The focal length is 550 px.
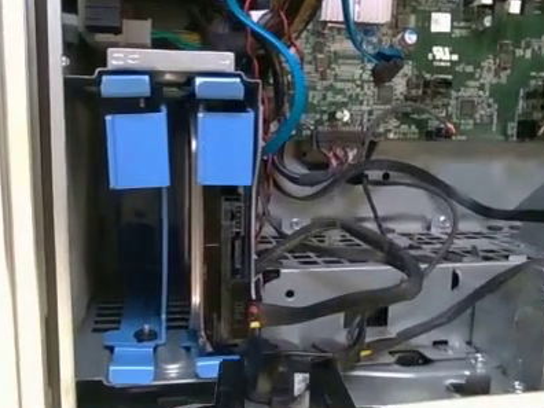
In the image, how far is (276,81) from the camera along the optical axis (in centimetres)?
26.6

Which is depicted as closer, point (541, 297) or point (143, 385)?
point (143, 385)

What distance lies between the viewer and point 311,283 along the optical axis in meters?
0.27

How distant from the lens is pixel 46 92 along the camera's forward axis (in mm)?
171

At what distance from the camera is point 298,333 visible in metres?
0.27

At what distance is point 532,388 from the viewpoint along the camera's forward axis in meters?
0.24

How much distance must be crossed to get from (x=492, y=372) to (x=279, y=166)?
16.4 cm

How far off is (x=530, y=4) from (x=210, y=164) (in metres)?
0.28

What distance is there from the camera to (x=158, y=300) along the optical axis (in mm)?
272

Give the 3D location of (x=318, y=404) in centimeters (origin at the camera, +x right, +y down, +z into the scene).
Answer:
(1.1, 5.0, 13.5)

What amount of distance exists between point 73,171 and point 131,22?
0.07 meters

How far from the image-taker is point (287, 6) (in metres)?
0.27

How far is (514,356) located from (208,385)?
147mm

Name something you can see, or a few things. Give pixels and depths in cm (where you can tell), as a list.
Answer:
- blue cable (256, 25)
- small black connector (268, 375)
- green motherboard (508, 2): 34.4 cm

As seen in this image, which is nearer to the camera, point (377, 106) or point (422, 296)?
point (422, 296)

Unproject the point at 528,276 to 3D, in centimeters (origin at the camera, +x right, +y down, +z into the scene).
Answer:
(11.5, 3.3, 25.2)

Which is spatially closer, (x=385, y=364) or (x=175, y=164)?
(x=175, y=164)

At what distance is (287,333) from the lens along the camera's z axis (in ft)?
0.89
